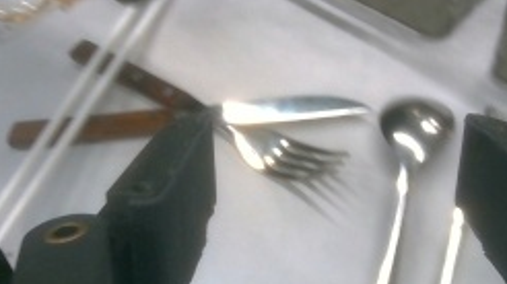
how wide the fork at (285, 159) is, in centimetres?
roughly 2.2 cm
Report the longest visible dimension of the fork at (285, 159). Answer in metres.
About 0.057 m.
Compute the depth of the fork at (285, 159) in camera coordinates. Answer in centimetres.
Maybe 22.8 cm.
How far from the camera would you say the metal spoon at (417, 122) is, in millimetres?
Estimated at 230 mm.
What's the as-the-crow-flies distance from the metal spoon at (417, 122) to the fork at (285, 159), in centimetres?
Approximately 7.0 cm.
